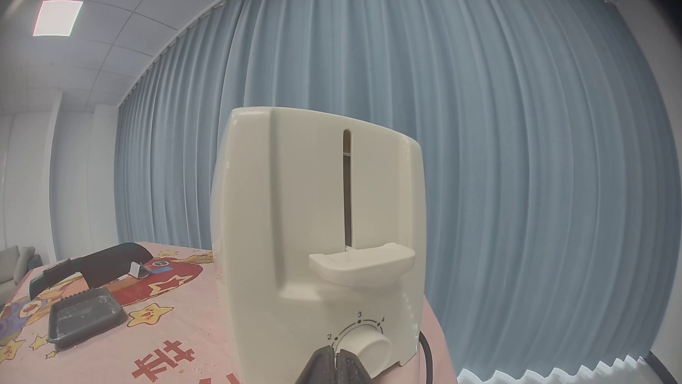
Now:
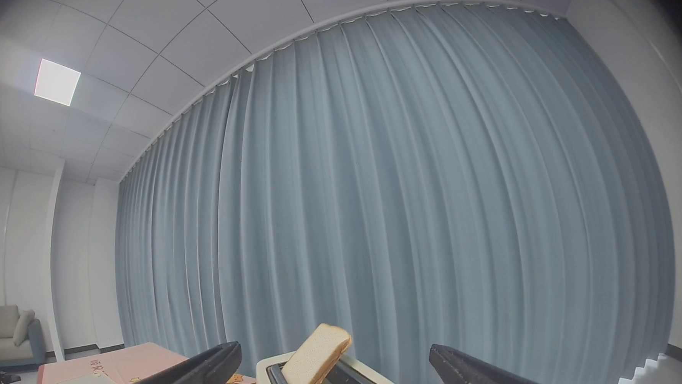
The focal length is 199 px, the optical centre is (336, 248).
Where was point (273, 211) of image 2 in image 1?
hidden
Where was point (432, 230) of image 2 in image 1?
[440, 143]
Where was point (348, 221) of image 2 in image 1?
hidden
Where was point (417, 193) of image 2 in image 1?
[429, 106]
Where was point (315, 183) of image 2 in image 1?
[322, 87]
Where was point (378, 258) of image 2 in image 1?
hidden
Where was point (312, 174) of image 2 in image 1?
[320, 78]
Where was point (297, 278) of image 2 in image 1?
hidden
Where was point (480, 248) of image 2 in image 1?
[488, 170]
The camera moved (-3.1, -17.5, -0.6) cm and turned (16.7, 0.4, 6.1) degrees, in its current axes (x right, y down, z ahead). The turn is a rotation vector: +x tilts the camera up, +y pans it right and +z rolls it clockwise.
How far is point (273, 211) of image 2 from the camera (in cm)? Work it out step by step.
Same point in image 1: hidden, so can't triangulate
Depth by eye ≈ 105.3 cm
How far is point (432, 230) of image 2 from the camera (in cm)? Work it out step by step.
Same point in image 1: (440, 143)
Lens distortion: too large to triangulate
Depth by eye ≈ 80.1 cm
